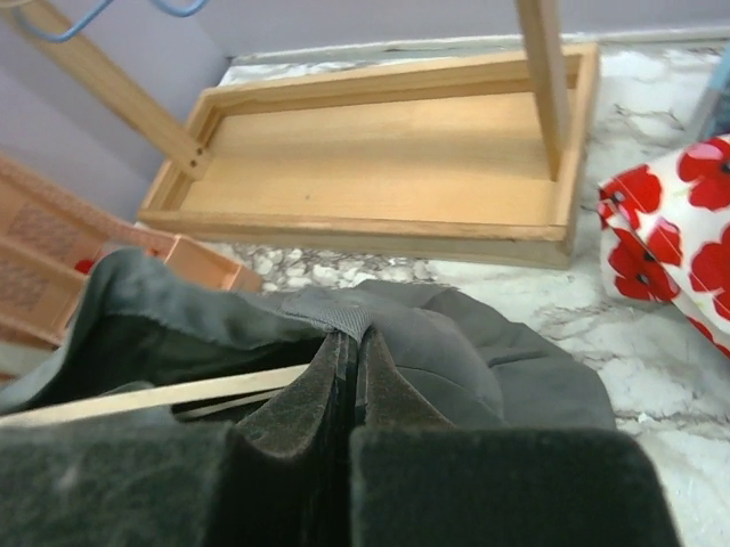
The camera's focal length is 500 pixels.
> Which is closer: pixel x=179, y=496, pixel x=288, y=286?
Between pixel x=179, y=496 and pixel x=288, y=286, the lens is nearest to pixel x=179, y=496.
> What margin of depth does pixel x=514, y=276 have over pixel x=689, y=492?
Compared with pixel x=689, y=492, pixel x=514, y=276 is farther from the lens by 13.1 cm.
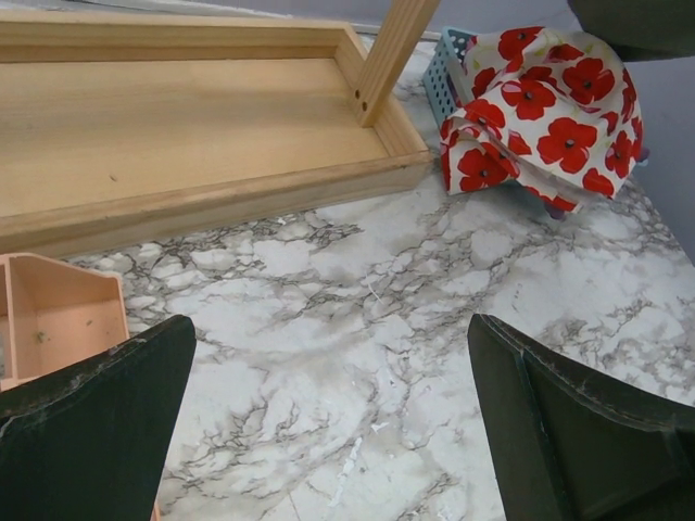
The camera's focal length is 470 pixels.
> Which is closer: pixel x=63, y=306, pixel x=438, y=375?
Between pixel x=63, y=306 and pixel x=438, y=375, the lens is nearest to pixel x=63, y=306.
